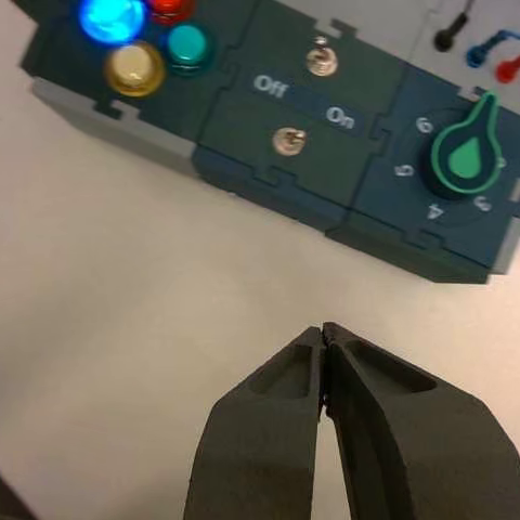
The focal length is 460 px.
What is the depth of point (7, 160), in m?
0.343
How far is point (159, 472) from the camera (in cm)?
35.2
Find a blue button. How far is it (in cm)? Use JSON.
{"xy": [118, 27], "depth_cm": 26.1}
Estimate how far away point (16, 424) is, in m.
0.342
